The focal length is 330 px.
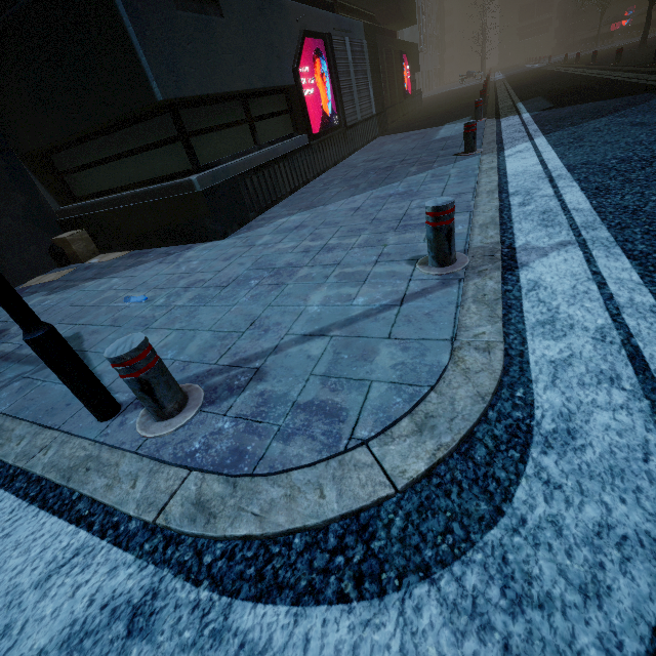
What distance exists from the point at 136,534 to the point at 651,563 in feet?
6.75

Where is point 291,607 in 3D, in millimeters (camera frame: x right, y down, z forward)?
(-133, 1021, 1199)

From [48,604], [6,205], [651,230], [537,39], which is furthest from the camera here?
[537,39]

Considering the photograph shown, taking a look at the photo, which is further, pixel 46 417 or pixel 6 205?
pixel 6 205

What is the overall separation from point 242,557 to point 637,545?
1456 millimetres

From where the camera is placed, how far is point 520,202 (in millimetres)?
3965

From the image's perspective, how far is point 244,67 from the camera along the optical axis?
5.95 meters

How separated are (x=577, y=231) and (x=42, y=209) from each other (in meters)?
8.92

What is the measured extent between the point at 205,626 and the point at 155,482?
786 mm

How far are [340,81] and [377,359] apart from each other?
34.6 feet

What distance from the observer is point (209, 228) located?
17.9 ft

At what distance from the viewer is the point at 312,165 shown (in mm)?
8219

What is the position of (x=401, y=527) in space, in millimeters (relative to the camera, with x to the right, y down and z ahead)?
(301, 820, 1349)

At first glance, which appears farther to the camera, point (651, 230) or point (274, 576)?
point (651, 230)

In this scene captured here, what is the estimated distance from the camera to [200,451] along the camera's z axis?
1829 mm

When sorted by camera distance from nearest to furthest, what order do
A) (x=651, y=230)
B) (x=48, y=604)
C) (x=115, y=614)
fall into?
1. (x=115, y=614)
2. (x=48, y=604)
3. (x=651, y=230)

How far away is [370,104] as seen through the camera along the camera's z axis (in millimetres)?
12031

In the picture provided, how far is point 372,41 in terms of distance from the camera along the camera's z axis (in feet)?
39.5

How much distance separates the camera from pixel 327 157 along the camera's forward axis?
8.98 meters

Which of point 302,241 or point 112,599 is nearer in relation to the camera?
point 112,599

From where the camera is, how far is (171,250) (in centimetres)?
575

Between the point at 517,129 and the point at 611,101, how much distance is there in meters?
2.40

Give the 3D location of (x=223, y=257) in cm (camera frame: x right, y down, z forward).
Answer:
(-149, -100, 469)
